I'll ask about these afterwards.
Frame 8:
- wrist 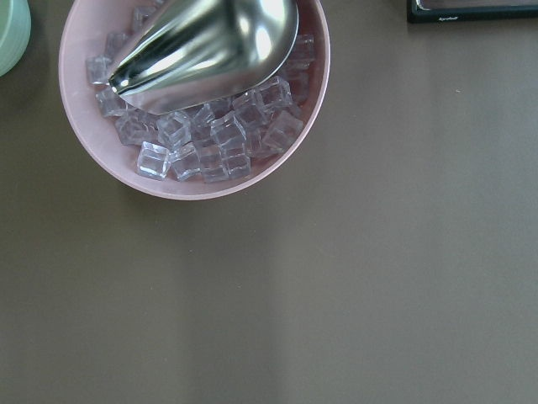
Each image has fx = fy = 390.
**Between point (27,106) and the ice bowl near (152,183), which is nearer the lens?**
the ice bowl near (152,183)

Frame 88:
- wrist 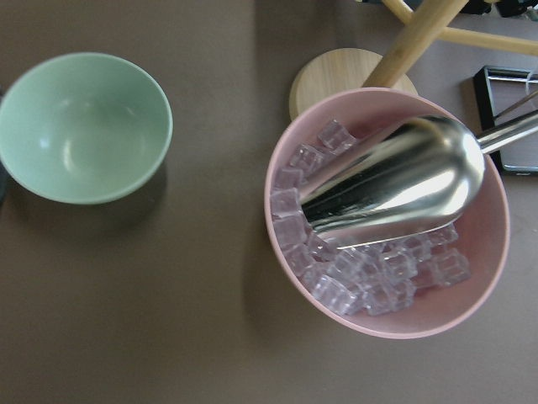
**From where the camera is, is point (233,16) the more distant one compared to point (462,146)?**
yep

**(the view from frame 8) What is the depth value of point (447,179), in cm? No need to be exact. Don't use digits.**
thirty-five centimetres

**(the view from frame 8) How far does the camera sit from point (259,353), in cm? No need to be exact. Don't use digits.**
thirty-six centimetres

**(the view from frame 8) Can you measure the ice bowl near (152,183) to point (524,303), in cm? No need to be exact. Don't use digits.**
thirty-three centimetres

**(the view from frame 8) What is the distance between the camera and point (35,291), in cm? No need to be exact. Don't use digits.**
thirty-nine centimetres

